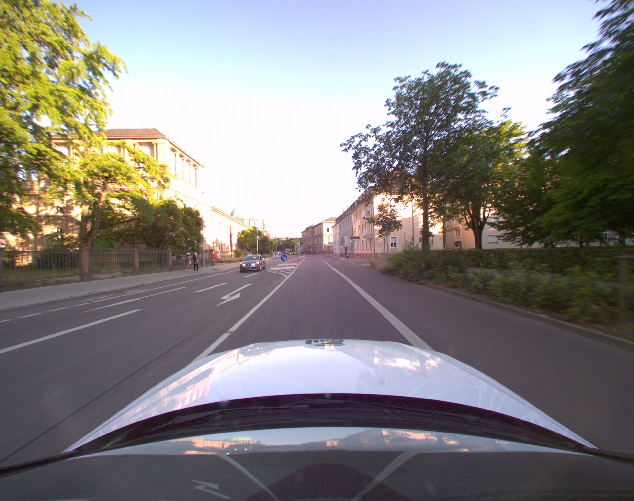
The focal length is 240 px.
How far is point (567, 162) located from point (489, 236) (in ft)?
137

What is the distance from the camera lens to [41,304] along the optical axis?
345 inches

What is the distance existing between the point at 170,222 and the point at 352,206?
159ft

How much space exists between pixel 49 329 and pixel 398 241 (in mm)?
40777

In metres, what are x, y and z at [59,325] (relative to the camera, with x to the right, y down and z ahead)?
(-6.22, 1.80, 5.63)

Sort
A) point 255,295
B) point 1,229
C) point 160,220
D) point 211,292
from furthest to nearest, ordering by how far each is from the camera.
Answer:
point 160,220 → point 1,229 → point 211,292 → point 255,295

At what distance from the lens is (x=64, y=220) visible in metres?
28.3

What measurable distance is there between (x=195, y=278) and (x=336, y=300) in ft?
43.9

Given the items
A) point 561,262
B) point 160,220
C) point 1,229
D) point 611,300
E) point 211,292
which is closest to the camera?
point 611,300

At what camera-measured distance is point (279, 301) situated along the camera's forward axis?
7.45 meters

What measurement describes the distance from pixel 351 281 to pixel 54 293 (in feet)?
44.3

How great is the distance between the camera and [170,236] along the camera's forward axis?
79.9ft

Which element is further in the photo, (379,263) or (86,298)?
(379,263)

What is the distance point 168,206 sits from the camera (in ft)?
71.3

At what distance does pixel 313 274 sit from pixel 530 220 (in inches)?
602

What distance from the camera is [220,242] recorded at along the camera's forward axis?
49268 millimetres

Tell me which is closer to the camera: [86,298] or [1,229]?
[86,298]

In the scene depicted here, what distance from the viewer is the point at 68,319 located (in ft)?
20.3

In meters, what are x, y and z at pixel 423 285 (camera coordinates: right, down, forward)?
(4.52, 1.59, 10.52)

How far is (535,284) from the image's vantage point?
21.0ft

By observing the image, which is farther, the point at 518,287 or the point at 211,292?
the point at 211,292

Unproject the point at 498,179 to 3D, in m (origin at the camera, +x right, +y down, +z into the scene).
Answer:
(7.53, -2.91, 10.11)

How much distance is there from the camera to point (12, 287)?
11.2m
